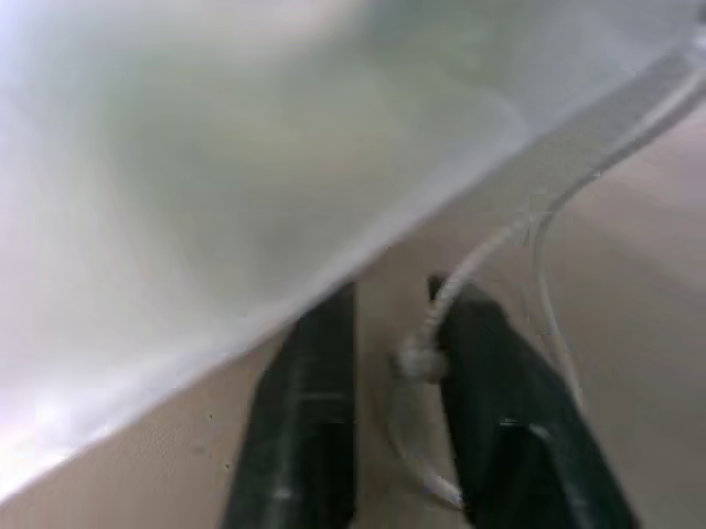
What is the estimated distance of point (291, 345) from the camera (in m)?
0.073

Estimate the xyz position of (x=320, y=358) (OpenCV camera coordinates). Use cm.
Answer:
(-0.5, 1.5, 6.8)

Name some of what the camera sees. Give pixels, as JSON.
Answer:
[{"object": "thin white drawstring cord", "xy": [485, 258]}]

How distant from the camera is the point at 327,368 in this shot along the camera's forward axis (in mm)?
67

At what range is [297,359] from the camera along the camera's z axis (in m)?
0.069

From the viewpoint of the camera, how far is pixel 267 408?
65 millimetres

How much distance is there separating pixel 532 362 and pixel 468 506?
26 mm

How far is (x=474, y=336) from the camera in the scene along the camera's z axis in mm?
74

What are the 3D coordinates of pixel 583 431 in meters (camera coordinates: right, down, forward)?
(0.034, 0.025, 0.064)

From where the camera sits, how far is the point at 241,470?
0.061 metres

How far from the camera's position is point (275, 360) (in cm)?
7.3

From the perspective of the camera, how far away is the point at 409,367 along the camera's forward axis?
8.3 cm
